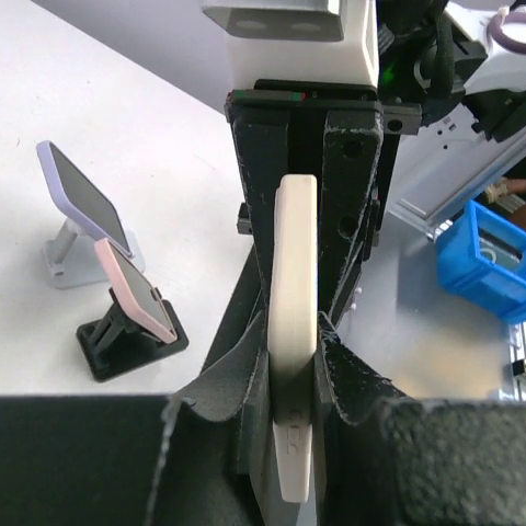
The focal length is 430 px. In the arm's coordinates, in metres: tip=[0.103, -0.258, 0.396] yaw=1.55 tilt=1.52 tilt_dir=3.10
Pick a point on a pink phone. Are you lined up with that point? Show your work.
Pink phone: at (134, 292)
Going straight down, the gripper lands at: (115, 487)
Offset right in the picture ≈ -0.040 m (measured in the arm's xy plane; from this camera angle, the point appears right of the landing spot)
Offset up in the picture ≈ 0.119 m
Picture right, in the arm's axes = (cos(yaw), sin(yaw)) = (cos(1.55), sin(1.55)) = (0.021, 1.000)
Picture up, in the arm's axes = (-sin(yaw), cos(yaw)) = (-1.000, 0.021)
Move = offset right × picture right + offset up × picture up = -0.040 × (0.021, 1.000) + 0.119 × (-1.000, 0.021) = (-0.120, -0.038) m
Goal = tip + move = (0.103, -0.258) + (-0.120, -0.038) = (-0.017, -0.296) m
Distance to move = √((-0.120)² + (-0.038)²) = 0.126 m
Lined up (within 0.02 m)? 0.126 ≥ 0.02, so no
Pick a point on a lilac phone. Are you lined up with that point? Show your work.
Lilac phone: at (82, 201)
Going straight down, the gripper lands at: (115, 487)
Offset right in the picture ≈ -0.104 m
Offset up in the picture ≈ 0.214 m
Picture right, in the arm's axes = (cos(yaw), sin(yaw)) = (cos(1.55), sin(1.55)) = (0.021, 1.000)
Picture up, in the arm's axes = (-sin(yaw), cos(yaw)) = (-1.000, 0.021)
Move = offset right × picture right + offset up × picture up = -0.104 × (0.021, 1.000) + 0.214 × (-1.000, 0.021) = (-0.216, -0.100) m
Goal = tip + move = (0.103, -0.258) + (-0.216, -0.100) = (-0.113, -0.358) m
Distance to move = √((-0.216)² + (-0.100)²) = 0.238 m
Lined up (within 0.02 m)? 0.238 ≥ 0.02, so no
